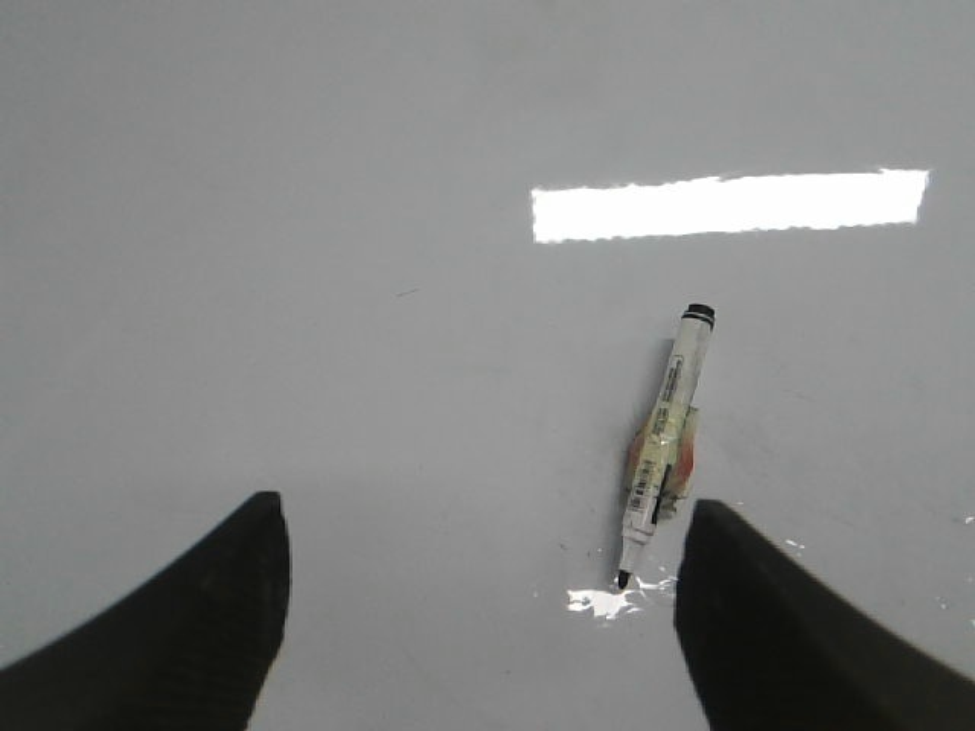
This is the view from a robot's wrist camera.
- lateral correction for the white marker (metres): right: 0.083
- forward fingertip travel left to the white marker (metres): 0.205
